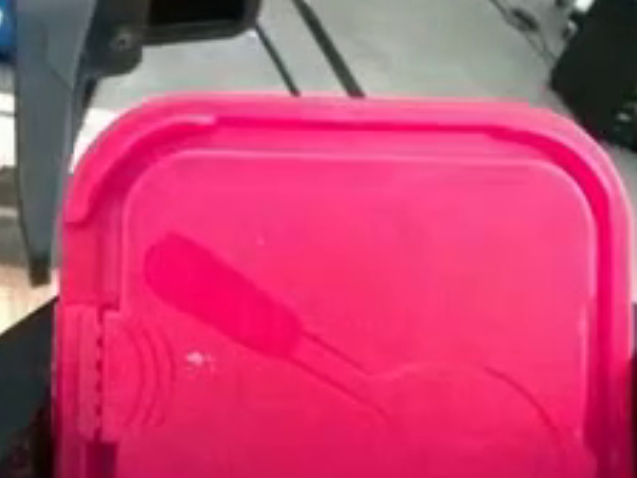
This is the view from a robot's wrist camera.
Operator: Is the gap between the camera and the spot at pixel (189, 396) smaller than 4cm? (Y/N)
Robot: N.
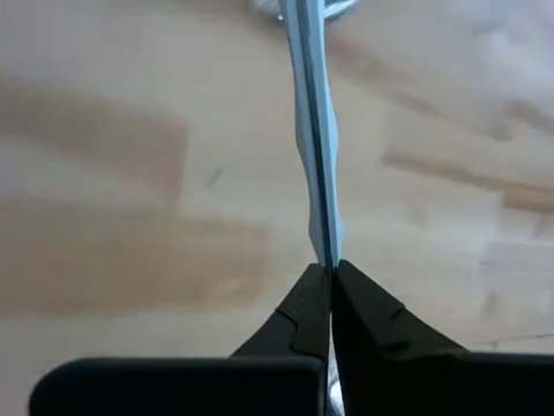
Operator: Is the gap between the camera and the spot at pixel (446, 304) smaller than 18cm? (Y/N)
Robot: N.
